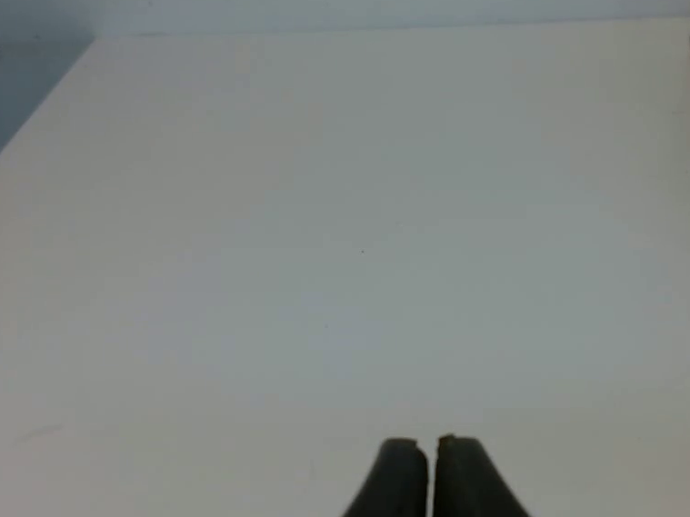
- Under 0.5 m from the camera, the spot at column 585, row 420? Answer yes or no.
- Yes.
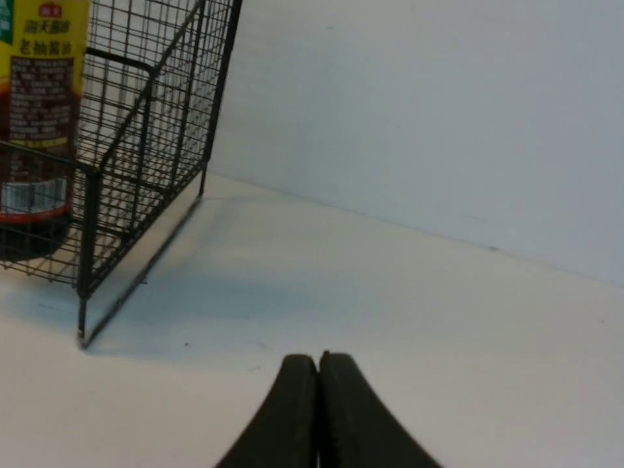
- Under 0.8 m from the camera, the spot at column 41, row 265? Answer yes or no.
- Yes.
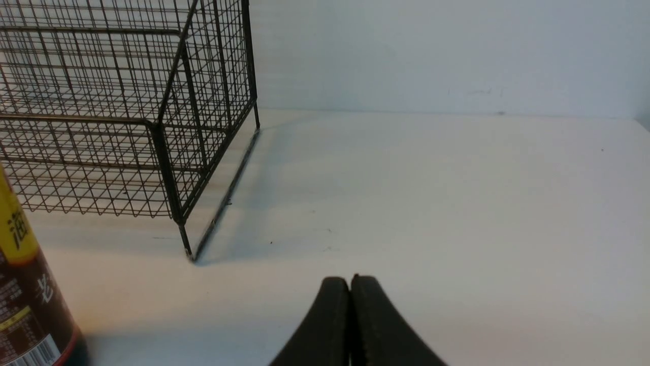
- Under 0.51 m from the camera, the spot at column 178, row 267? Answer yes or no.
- Yes.
